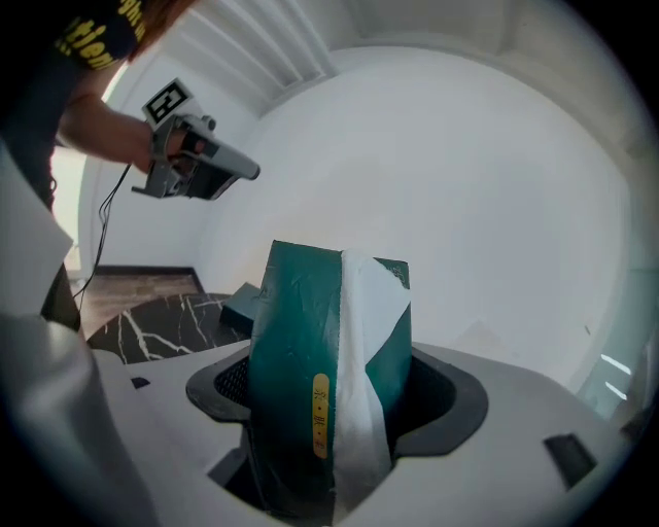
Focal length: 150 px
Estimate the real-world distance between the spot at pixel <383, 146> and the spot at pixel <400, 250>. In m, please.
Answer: Around 0.439 m.
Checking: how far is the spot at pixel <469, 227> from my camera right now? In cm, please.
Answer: Somewhere near 40.6 cm.
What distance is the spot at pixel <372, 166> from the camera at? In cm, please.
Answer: Its depth is about 55.6 cm.
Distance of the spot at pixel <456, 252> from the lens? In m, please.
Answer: Maybe 0.425 m.
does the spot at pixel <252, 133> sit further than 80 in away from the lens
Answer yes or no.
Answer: No
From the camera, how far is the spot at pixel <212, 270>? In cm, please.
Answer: 96.1 cm.
